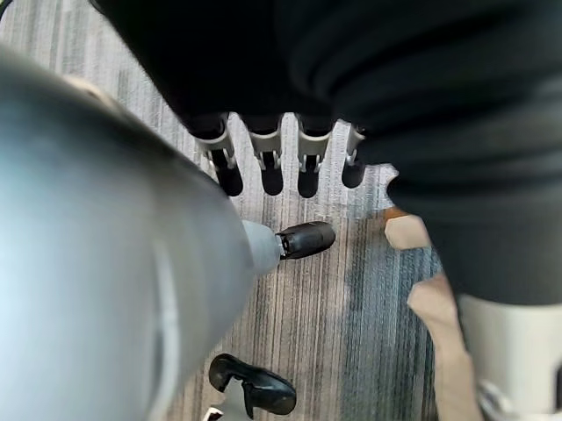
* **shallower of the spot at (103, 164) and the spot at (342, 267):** The spot at (103, 164).
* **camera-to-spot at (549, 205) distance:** 2 inches.
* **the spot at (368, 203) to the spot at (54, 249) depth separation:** 21 inches.
